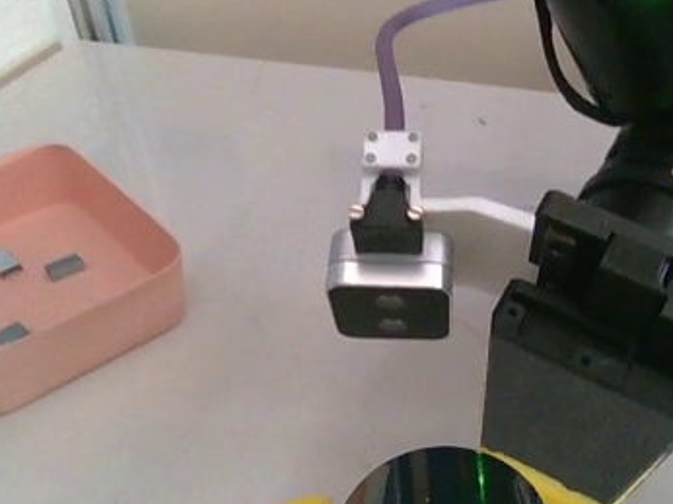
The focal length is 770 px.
What's the distance from my viewpoint to the staples at (4, 261) (cm)? Digits only.
49
Given the point at (436, 57) and the pink tray at (113, 310), return the one closer to the camera.
pink tray at (113, 310)
What's the camera's distance to the point at (586, 119) (cm)? Digits only.
60
Let me check the distance from the pink tray at (113, 310) to the point at (296, 14). Report lengths in cm. Digits only.
44
Which is closer to the camera if you compare the point at (69, 39) and the point at (594, 185)?
point at (594, 185)
If I drew a straight line from the point at (586, 119) to the point at (436, 57), how long would it be (cm)? Digits only.
18
